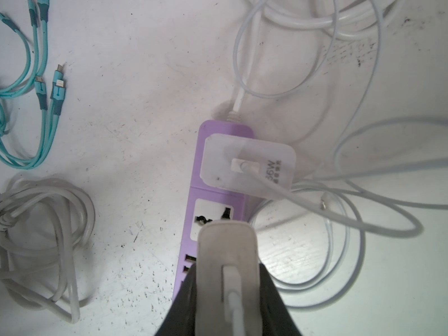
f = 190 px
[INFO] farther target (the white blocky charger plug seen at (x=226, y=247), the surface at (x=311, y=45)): the surface at (x=311, y=45)
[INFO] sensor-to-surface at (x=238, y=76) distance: 18.4 cm
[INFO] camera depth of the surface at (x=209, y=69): 19.2 cm
